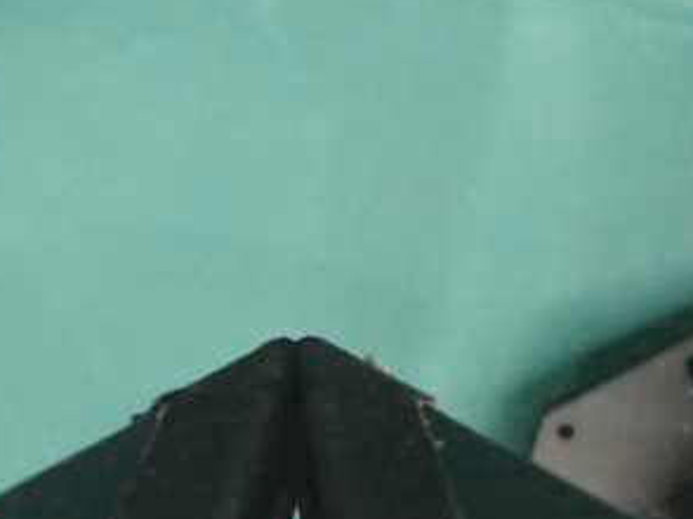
Need the camera-distance difference: the spot at pixel (x=592, y=36) minus the spot at pixel (x=493, y=501). (Unit: cm) Return JSON.
=> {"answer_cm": 29.7}
Need the camera-distance difference: the spot at pixel (x=291, y=288) minus the spot at pixel (x=166, y=475). (Unit: cm) Return JSON.
=> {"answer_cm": 31.3}
How far apart are the spot at pixel (x=493, y=501) and the spot at pixel (x=291, y=288) in real space, point to point in cm? Return JSON.
=> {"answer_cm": 32.0}
Let me know the depth of the spot at pixel (x=416, y=215). (Unit: cm) Return JSON.
=> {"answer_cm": 41.6}
distance camera the spot at pixel (x=368, y=284)
(Unit: cm) Return JSON.
=> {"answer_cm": 42.2}
Guess how far the spot at pixel (x=597, y=451) is from the lens. (Unit: cm) Return JSON.
=> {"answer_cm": 41.3}
